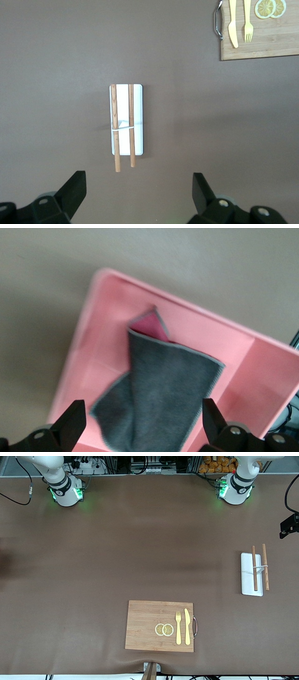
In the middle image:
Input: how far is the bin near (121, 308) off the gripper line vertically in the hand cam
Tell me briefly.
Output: Go 3.0 in up.
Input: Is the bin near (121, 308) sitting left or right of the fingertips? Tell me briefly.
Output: Left, no doubt.
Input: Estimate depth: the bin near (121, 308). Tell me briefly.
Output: I'd estimate 11.1 in.
